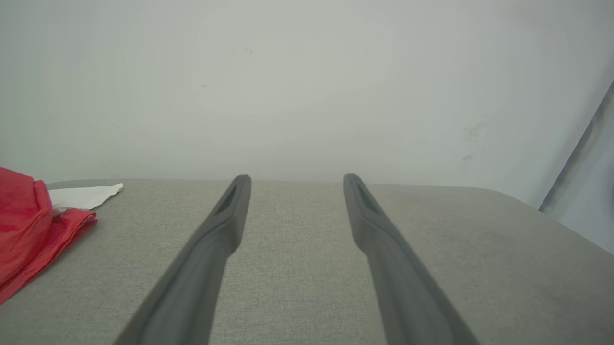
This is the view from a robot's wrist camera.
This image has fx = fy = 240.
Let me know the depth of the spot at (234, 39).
about 54.5 cm
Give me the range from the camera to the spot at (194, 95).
about 57.6 cm
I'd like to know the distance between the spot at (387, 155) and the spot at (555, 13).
about 66.9 cm
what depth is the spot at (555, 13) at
about 64.9 cm
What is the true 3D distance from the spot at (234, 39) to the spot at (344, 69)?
about 28.1 cm
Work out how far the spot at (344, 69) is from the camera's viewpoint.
about 61.4 cm
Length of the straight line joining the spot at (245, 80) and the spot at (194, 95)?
about 13.1 cm
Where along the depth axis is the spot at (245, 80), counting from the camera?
about 58.4 cm
